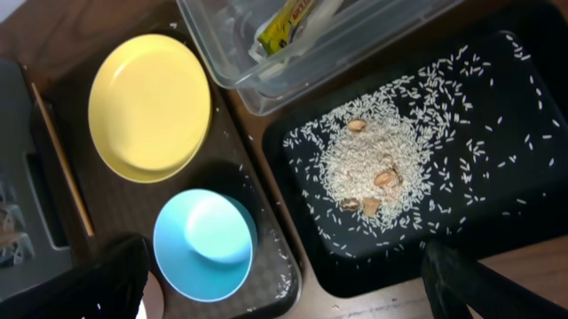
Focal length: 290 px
Distance from the claw tips to the blue bowl at (x=206, y=238) is estimated at 0.280 meters.
The distance from the fingertips to the brown tray at (x=125, y=203) is 0.364 meters.
